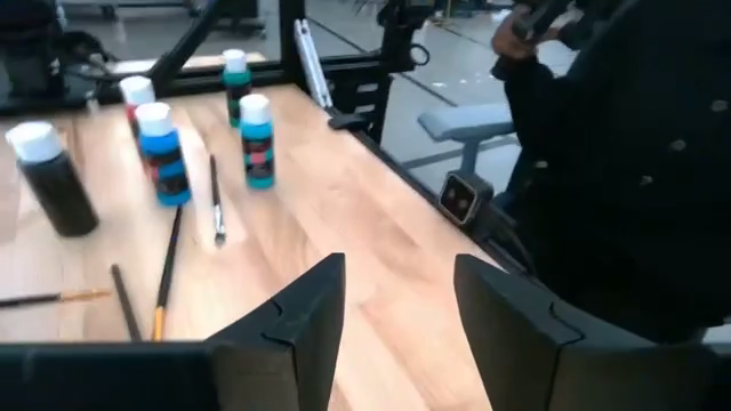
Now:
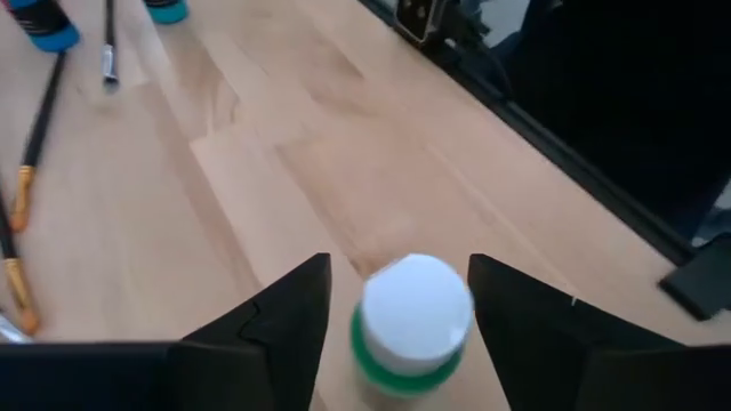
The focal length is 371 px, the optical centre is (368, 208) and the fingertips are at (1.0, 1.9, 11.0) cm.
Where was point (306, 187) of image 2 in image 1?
[388, 342]
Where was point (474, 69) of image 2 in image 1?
[501, 246]
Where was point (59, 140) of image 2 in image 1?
[181, 284]
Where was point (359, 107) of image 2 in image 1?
[419, 273]
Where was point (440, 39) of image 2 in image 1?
[475, 223]
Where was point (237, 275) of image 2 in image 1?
out of view
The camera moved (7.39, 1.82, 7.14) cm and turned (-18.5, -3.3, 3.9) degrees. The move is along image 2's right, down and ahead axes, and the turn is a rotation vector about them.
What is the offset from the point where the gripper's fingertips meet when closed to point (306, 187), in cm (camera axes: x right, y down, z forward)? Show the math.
Same point in image 1: (388, 342)
Lens distortion: small
Without the rotation = (388, 342) rotated by (18.5, 3.3, -3.9) degrees = (413, 215)
Disparity in x = 413 - 306 = 107 px
Pixels from centre = 413 - 368 = 45 px
Depth = (focal length × move right - pixels from centre × move ahead) / disparity = (371 × 7.39 - 45 × 7.14) / 107 = (2741.69 - 321.3) / 107 = 2420.39 / 107 = 22.6 cm
Right of the camera = (x - centre x) × depth / focal length = (306 - 368) × 22.6 / 371 = -3.8 cm
Down from the camera = (y - centre y) × depth / focal length = (187 - 208) × 22.6 / 371 = -1.3 cm
From the fingertips = (right, down, depth) - fingertips = (-3.8, -1.3, 22.6) - (1.0, 1.9, 11.0) = (-4.8, -3.2, 11.6) cm
Would the fingertips close on that exact spot? no
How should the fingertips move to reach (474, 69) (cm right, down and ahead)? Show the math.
Same point in image 1: (501, 246)
Lens distortion: small
Without the rotation = (501, 246) rotated by (18.5, 3.3, -3.9) degrees = (528, 114)
Disparity in x = 528 - 474 = 54 px
Pixels from centre = 528 - 368 = 160 px
Depth = (focal length × move right - pixels from centre × move ahead) / disparity = (371 × 7.39 - 160 × 7.14) / 54 = (2741.69 - 1142.4) / 54 = 1599.29 / 54 = 29.6 cm
Right of the camera = (x - centre x) × depth / focal length = (474 - 368) × 29.6 / 371 = 8.5 cm
Down from the camera = (y - centre y) × depth / focal length = (69 - 208) × 29.6 / 371 = -11.1 cm
From the fingertips = (right, down, depth) - fingertips = (8.5, -11.1, 29.6) - (1.0, 1.9, 11.0) = (7.5, -13.0, 18.6) cm
Would the fingertips close on that exact spot? no
